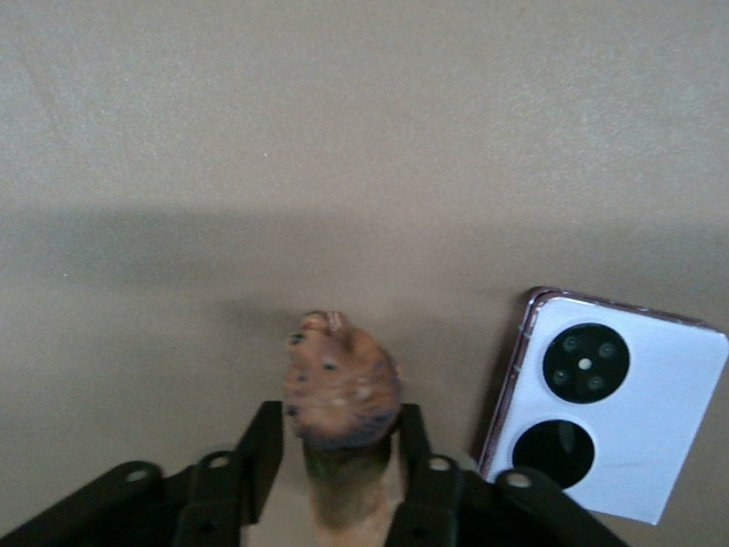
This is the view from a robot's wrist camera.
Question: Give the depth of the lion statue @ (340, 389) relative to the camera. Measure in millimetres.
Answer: ~121 millimeters.

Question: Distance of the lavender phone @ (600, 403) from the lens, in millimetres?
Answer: ~154 millimeters.

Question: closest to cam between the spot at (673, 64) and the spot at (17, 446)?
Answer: The spot at (673, 64).

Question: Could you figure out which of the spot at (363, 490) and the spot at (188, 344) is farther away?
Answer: The spot at (188, 344).

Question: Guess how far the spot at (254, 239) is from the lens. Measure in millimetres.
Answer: ~166 millimeters.

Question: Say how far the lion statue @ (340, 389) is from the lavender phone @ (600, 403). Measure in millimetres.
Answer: ~96 millimeters.

